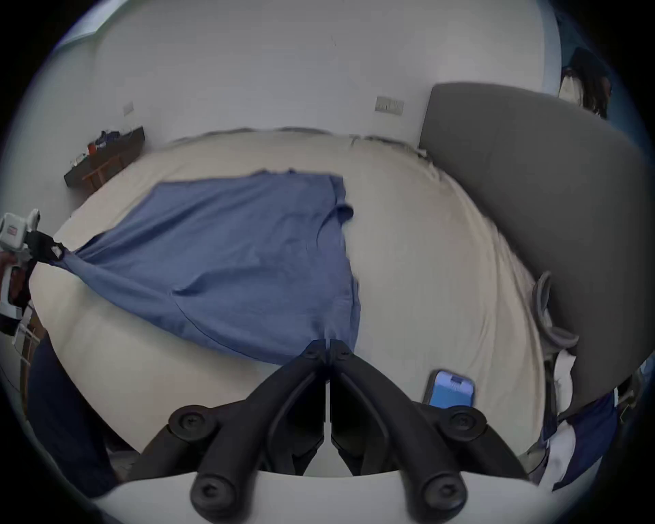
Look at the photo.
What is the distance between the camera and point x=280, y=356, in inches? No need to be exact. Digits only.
8
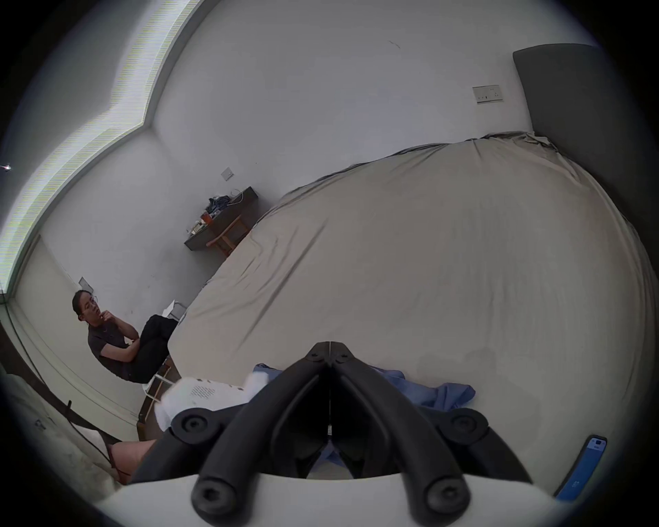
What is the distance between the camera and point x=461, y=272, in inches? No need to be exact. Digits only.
14
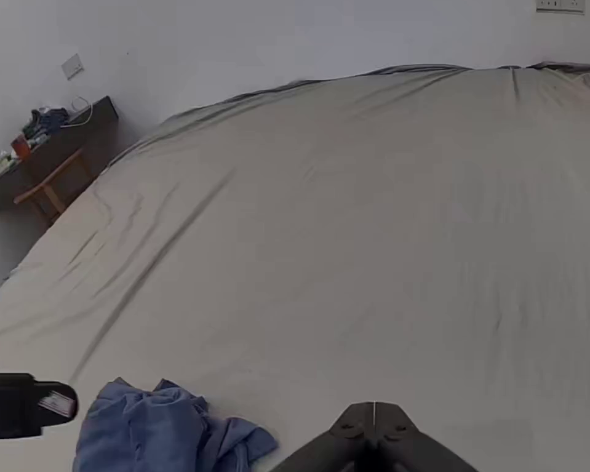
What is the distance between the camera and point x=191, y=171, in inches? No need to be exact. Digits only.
37
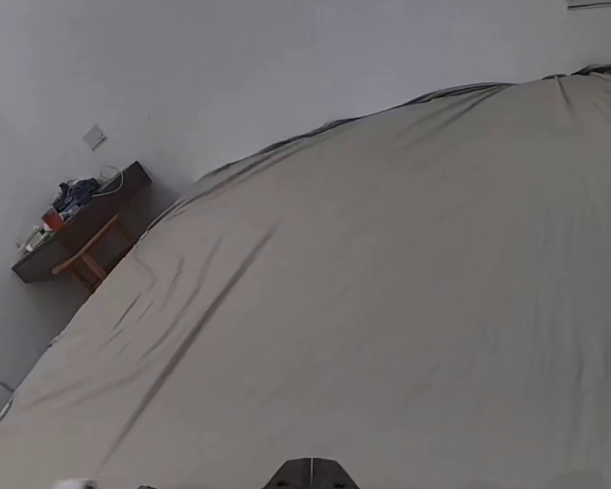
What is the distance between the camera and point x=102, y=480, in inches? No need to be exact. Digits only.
17
